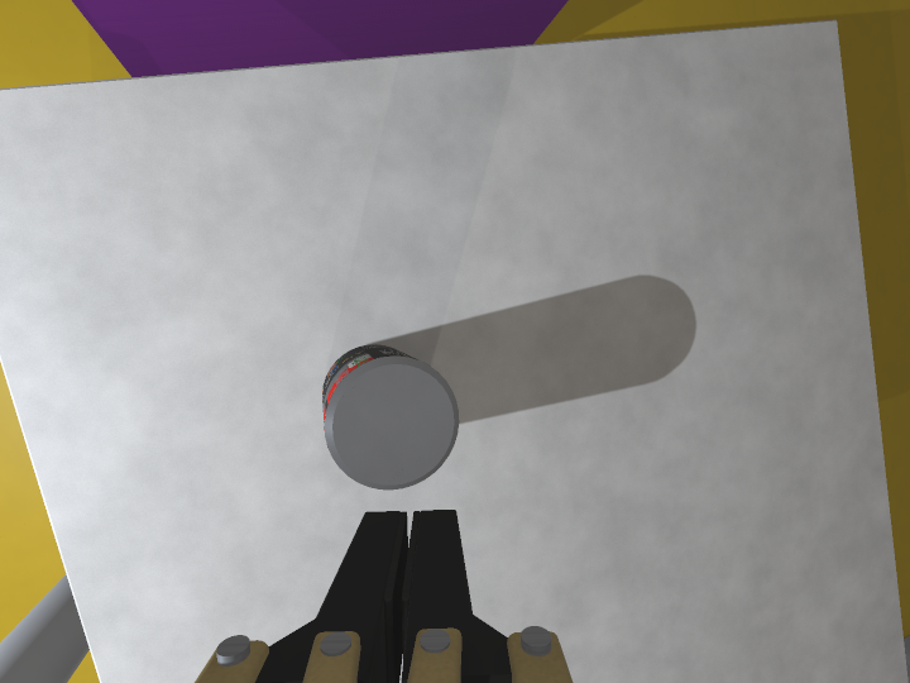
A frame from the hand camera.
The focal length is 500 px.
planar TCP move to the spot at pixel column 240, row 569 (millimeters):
left 138; down 134
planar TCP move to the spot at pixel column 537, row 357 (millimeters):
right 84; up 10
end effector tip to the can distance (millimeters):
145
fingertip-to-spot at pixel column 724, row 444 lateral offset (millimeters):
right 268
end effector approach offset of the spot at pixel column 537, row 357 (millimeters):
285
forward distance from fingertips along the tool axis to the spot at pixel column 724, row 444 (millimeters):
328
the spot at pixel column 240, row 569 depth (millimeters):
358
